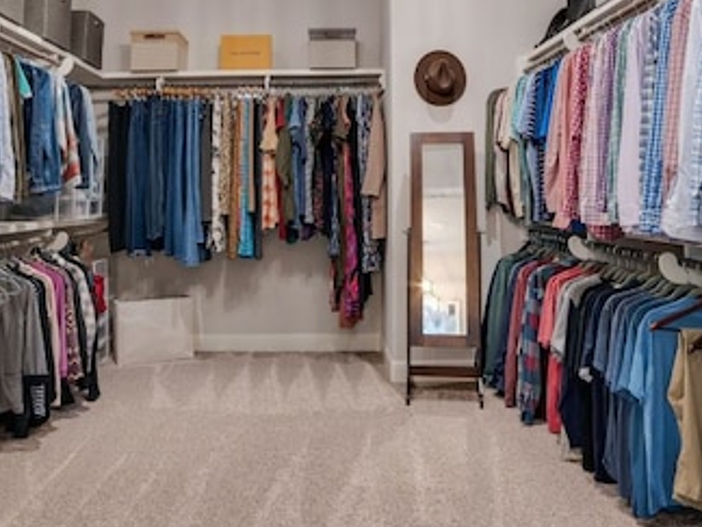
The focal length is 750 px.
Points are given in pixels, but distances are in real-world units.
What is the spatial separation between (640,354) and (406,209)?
7.31 feet

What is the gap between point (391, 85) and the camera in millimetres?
4363

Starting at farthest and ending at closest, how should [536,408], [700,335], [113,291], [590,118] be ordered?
[113,291] → [536,408] → [590,118] → [700,335]

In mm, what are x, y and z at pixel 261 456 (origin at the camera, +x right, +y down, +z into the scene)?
(-363, 774, 2971)

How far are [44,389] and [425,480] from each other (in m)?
1.66

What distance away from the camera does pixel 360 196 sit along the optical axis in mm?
4554

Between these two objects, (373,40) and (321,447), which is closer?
(321,447)

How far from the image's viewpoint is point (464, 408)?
371 cm

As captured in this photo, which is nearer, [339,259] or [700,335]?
[700,335]

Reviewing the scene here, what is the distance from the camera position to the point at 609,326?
8.23 feet

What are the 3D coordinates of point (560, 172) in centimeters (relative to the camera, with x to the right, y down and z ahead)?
(85, -37, 310)

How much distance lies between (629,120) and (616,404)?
929 mm

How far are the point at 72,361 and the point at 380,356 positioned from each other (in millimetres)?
2123

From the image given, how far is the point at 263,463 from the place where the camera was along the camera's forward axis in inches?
114

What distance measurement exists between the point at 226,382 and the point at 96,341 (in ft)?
2.51

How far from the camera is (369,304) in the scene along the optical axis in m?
5.11

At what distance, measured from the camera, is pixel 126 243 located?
456 centimetres

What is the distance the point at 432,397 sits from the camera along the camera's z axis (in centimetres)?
391

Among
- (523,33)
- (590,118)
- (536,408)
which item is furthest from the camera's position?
(523,33)

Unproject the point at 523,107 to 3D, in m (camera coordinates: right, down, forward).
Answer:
(0.78, -0.71, 3.46)

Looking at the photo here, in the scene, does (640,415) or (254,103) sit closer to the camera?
(640,415)

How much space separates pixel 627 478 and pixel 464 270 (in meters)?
1.66

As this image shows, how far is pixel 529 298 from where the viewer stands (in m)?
3.38
